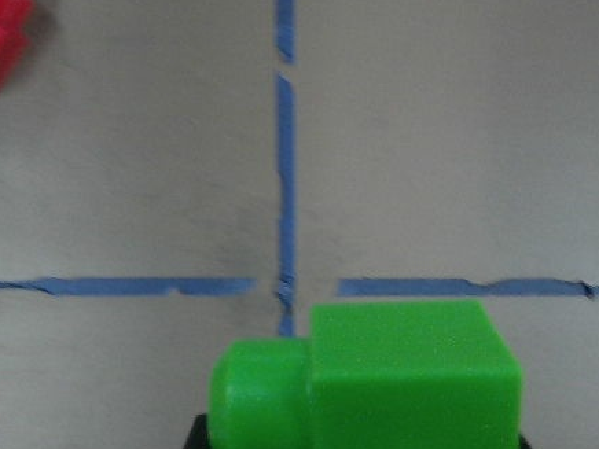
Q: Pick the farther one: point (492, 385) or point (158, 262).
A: Point (158, 262) is farther.
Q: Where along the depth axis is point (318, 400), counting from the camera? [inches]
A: It's 4.7 in away.
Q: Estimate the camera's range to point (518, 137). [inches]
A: 13.8 in from the camera.
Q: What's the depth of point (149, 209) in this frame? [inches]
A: I'd say 13.4 in.
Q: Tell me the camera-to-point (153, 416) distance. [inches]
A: The depth is 14.2 in.
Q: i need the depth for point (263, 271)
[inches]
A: Somewhere near 13.8 in.
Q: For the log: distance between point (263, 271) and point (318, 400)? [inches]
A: It comes to 9.1 in.
